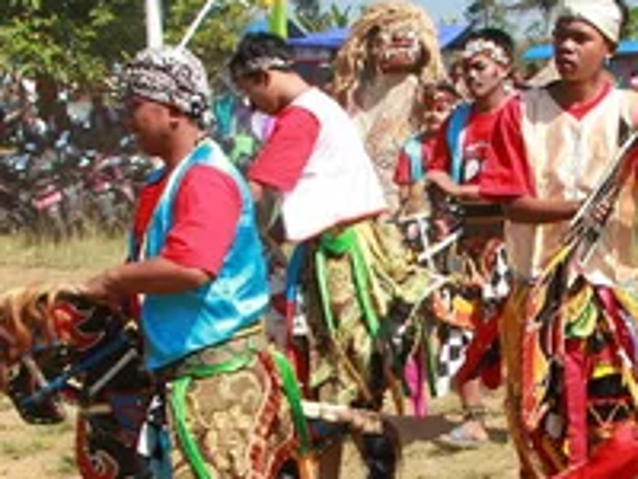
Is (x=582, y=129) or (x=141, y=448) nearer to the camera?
(x=141, y=448)

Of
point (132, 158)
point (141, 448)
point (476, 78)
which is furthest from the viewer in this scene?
point (132, 158)

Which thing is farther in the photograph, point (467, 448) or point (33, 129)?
point (33, 129)

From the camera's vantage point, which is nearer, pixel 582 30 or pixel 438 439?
pixel 582 30

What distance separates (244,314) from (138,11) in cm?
1624

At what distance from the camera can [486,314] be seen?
6914mm

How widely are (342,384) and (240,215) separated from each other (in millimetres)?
1998

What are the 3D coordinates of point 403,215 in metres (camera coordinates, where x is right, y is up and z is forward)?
(0.43, 0.12, 8.11)

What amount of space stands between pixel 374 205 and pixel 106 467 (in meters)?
1.54

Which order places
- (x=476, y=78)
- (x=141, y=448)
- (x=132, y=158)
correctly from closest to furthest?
1. (x=141, y=448)
2. (x=476, y=78)
3. (x=132, y=158)

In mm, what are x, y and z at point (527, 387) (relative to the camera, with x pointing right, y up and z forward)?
(671, -476, 5132)

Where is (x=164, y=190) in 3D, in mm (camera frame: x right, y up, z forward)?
(-409, 130, 4370)

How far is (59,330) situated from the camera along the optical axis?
466 centimetres

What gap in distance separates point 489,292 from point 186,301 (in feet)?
9.86

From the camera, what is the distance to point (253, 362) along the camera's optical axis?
178 inches

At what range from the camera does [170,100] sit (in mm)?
4376

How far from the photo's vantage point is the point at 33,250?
57.4ft

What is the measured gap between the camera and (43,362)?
4707mm

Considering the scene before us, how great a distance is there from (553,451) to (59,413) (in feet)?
5.26

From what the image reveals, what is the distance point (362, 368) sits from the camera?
6.20 metres

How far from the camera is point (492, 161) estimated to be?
559 cm

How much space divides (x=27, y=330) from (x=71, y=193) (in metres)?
14.1

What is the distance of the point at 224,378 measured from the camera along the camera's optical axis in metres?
4.43
